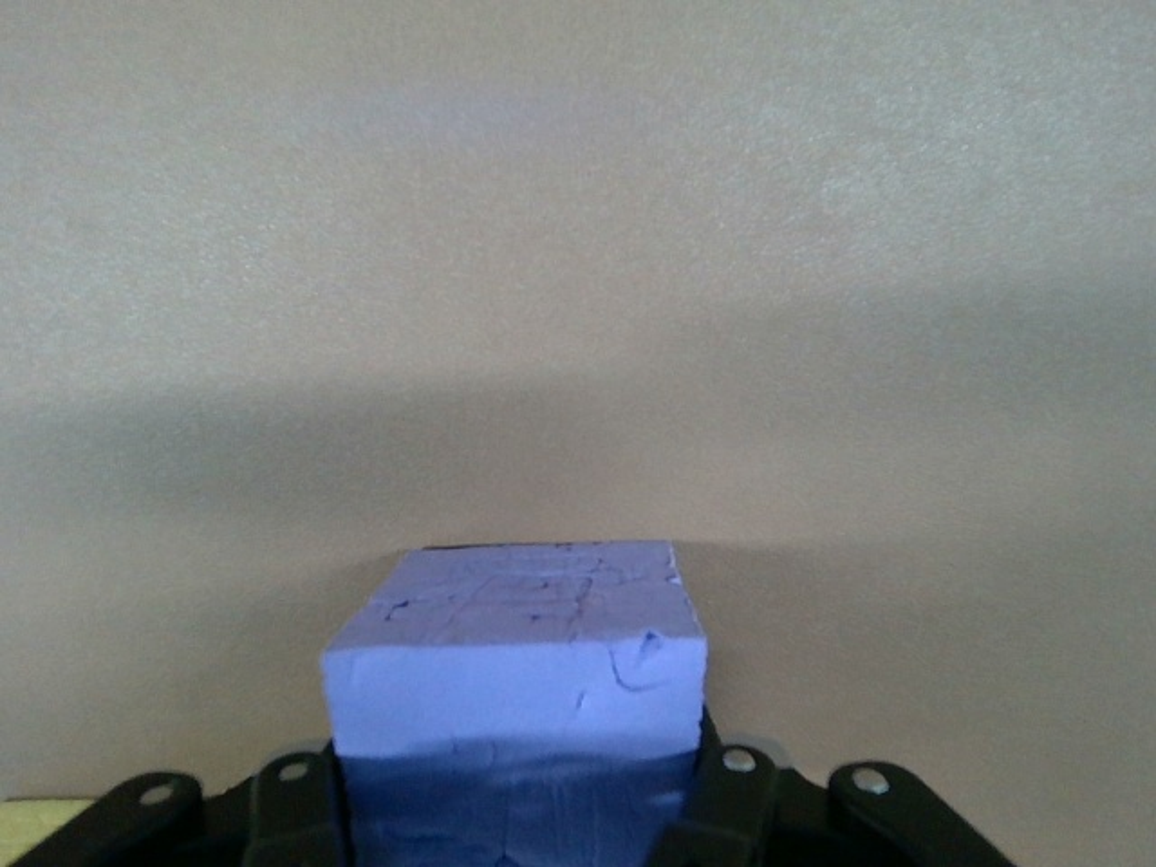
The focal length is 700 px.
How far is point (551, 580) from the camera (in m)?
0.14
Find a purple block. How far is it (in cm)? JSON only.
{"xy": [515, 685], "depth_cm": 10.8}
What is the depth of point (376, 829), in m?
0.12
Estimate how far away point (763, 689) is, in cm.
17.4
